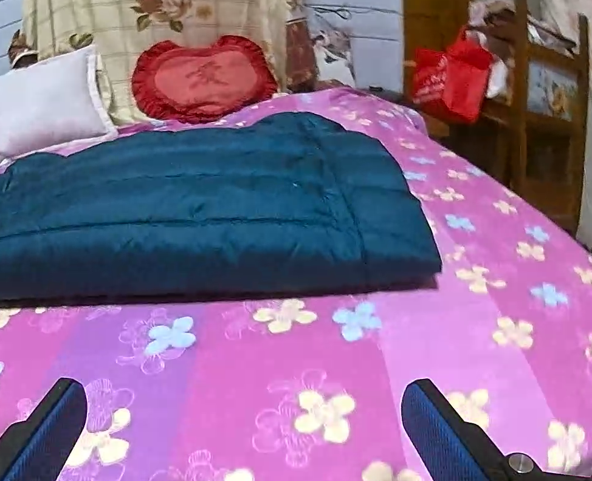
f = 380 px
Looking at the bed seen at 236,452 and pixel 468,309, the camera sits closer to the bed seen at 236,452.
Looking through the camera, pixel 458,352 is about 239 millimetres away.
Pixel 261,54 appears at a camera distance of 1152 millimetres.
As the crow flies, pixel 458,352 to the bed seen at 236,452 is 164 millimetres.
Pixel 206,386 is at a depth of 209 millimetres.
From the lens, pixel 329,473 is about 162 millimetres away.
The depth of pixel 206,458 is 164 millimetres.
